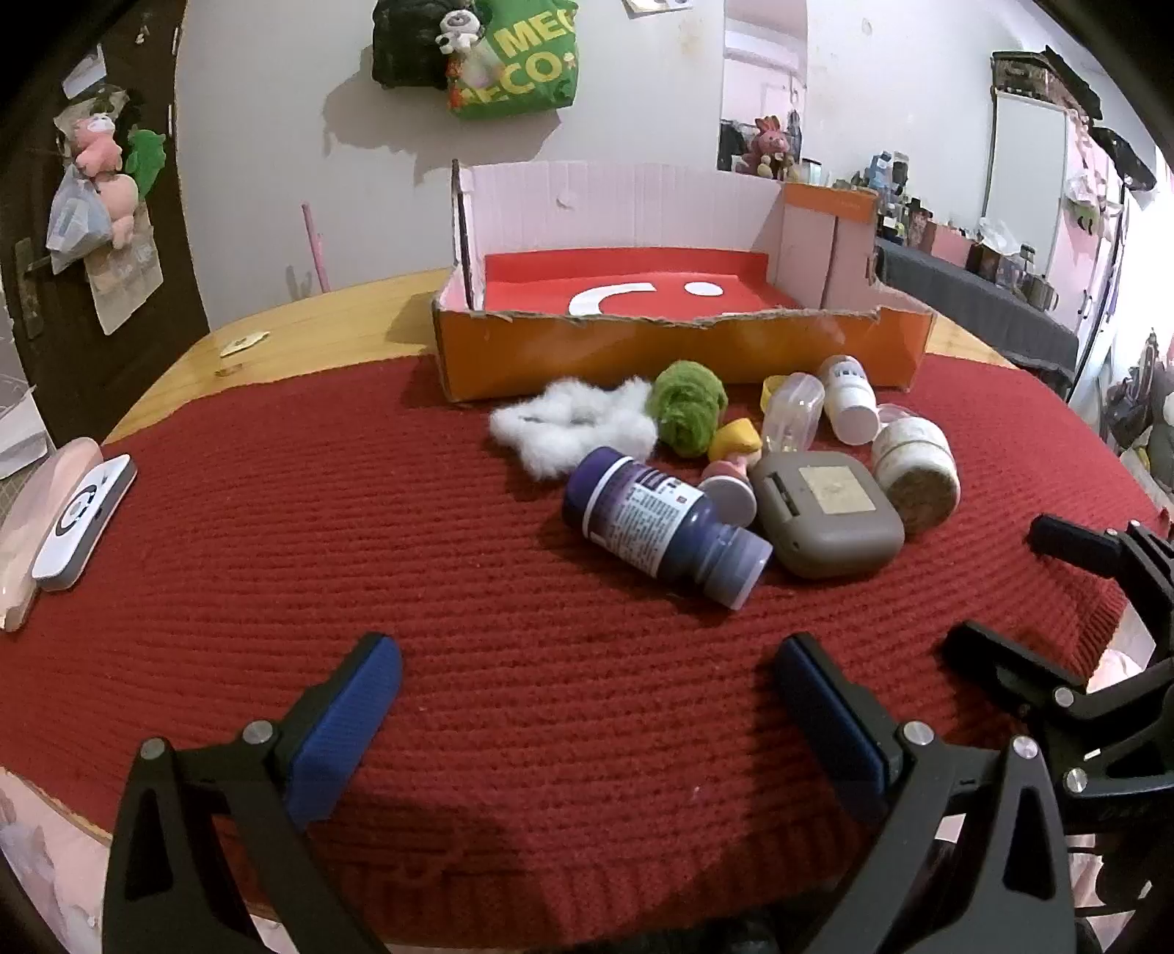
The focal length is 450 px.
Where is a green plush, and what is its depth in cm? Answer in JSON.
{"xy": [687, 402], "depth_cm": 15.8}
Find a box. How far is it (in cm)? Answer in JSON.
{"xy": [601, 273], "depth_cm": 34.7}
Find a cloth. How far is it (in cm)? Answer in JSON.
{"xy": [585, 759], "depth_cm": 9.2}
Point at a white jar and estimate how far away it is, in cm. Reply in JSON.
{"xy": [915, 472], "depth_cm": 12.5}
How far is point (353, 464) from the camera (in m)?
0.17
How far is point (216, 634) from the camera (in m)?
0.11
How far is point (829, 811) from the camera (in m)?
0.08
